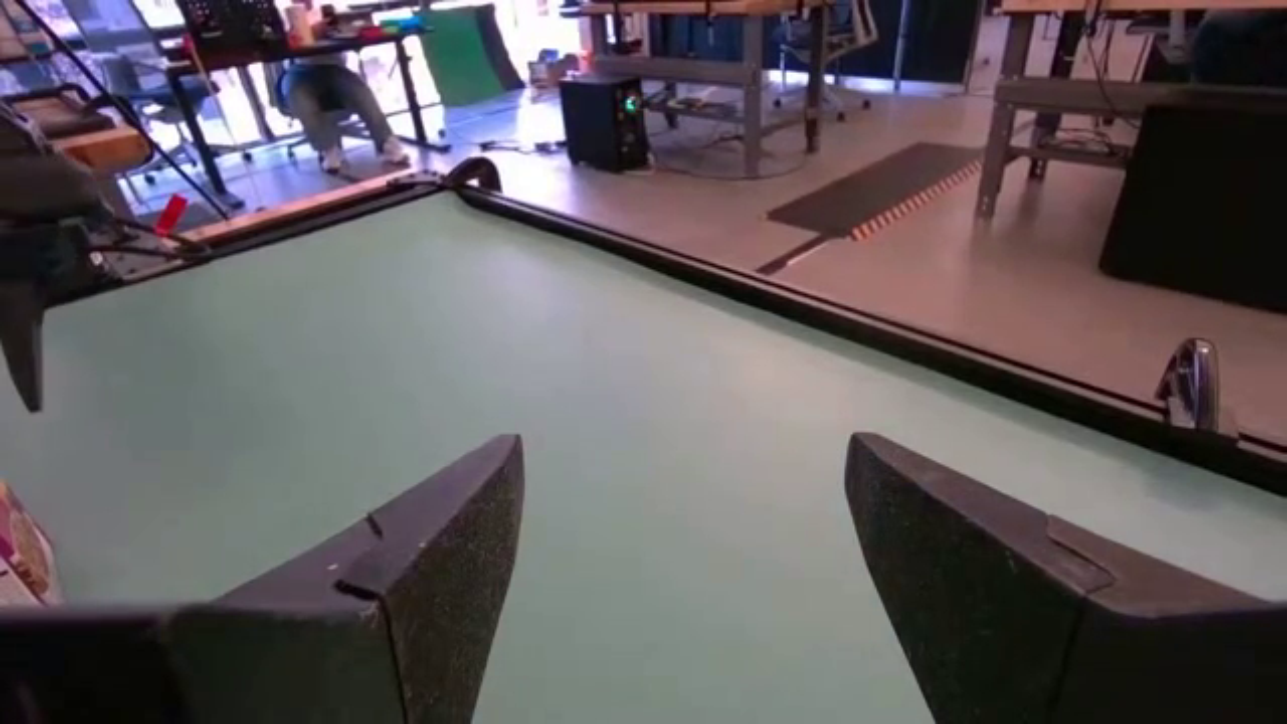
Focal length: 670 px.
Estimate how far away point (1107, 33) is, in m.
2.52
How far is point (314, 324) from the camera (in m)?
0.54
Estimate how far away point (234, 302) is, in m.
0.59
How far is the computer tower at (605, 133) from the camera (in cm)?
307.5
